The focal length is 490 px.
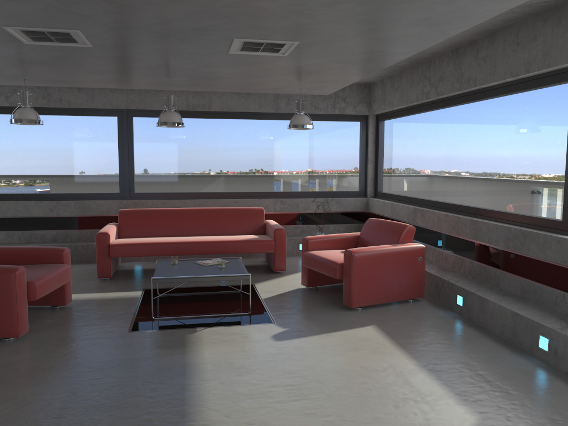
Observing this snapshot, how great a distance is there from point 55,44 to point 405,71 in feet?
16.1

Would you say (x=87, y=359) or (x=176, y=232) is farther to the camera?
(x=176, y=232)

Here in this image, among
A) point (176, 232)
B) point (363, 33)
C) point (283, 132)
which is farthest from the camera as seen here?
point (283, 132)

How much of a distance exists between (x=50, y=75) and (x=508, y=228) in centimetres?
550

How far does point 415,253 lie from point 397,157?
2872mm

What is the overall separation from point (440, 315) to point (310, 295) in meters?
1.53

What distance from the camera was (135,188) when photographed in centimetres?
830

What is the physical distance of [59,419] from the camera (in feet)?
10.1

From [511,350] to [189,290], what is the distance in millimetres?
3708

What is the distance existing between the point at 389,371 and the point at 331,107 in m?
5.74

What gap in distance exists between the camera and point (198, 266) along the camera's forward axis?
5.60m

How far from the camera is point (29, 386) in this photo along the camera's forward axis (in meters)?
3.53

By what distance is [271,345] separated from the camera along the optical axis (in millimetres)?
4331

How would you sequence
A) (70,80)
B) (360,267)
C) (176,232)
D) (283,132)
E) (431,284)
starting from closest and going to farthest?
1. (360,267)
2. (431,284)
3. (70,80)
4. (176,232)
5. (283,132)

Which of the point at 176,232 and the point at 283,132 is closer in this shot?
the point at 176,232

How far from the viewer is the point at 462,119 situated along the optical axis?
243 inches

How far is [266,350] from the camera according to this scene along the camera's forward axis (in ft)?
13.9

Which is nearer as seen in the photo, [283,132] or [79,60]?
[79,60]

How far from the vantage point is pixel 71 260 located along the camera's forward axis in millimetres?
7774

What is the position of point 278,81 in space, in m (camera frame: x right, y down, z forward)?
(-0.07, -1.69, 6.35)

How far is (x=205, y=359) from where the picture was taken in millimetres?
4022

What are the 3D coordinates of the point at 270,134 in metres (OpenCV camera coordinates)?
(-0.24, -1.38, 8.65)

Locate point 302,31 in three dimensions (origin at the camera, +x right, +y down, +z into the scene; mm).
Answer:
(143, -1438, 3893)
